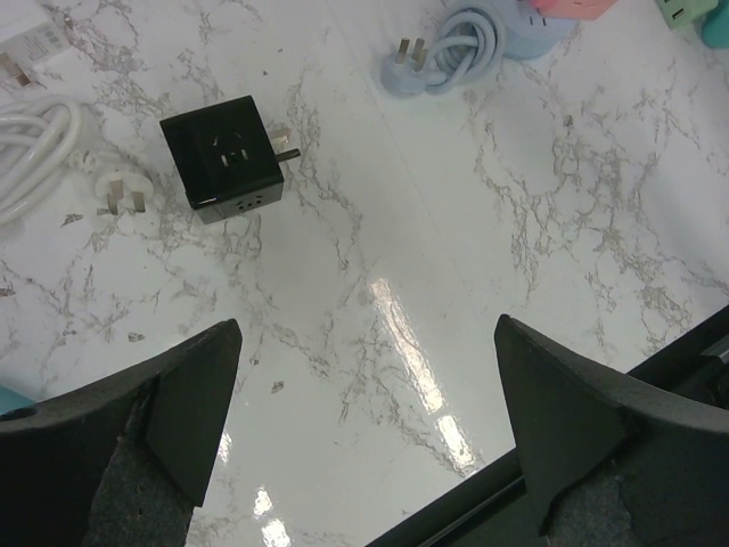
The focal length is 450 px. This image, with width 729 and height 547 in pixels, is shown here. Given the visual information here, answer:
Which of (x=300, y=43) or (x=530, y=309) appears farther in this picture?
(x=530, y=309)

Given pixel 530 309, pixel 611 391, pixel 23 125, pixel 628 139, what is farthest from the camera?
pixel 628 139

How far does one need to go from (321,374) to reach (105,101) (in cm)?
25.0

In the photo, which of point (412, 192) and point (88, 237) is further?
point (412, 192)

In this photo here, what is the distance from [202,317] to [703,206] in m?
0.47

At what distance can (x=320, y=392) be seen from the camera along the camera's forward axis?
0.34 meters

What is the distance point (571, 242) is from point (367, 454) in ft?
0.82

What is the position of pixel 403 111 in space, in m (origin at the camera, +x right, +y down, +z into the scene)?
(0.027, -0.134, 0.365)

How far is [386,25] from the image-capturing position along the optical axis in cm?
36.7

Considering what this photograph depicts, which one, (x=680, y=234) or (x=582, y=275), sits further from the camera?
(x=680, y=234)

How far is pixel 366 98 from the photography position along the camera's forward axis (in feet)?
1.18

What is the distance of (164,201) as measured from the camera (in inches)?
12.53

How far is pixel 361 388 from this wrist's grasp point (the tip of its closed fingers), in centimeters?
20.5

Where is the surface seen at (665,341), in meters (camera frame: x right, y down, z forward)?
(0.274, 0.062, 0.412)

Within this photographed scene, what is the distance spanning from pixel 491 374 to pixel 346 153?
214mm

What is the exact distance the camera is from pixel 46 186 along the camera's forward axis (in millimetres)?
291

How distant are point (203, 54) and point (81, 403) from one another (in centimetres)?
32.2

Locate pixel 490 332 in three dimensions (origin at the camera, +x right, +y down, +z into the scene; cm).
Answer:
(9.9, 4.7, 37.1)

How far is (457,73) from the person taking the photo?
1.153 feet

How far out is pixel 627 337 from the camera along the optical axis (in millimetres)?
402

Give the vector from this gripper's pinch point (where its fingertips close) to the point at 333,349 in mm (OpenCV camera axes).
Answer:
(-27, 38, 190)

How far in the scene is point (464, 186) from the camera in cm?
37.4

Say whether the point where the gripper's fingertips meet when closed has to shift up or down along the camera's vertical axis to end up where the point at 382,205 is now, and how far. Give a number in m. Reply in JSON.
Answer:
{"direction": "up", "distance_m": 0.074}

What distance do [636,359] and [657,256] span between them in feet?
0.32

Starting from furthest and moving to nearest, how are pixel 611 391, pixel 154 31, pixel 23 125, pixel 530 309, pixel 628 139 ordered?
pixel 628 139, pixel 530 309, pixel 154 31, pixel 23 125, pixel 611 391

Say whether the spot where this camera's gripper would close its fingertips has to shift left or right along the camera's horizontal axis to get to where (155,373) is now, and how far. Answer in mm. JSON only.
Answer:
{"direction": "left", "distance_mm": 46}

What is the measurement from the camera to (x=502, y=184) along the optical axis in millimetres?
382
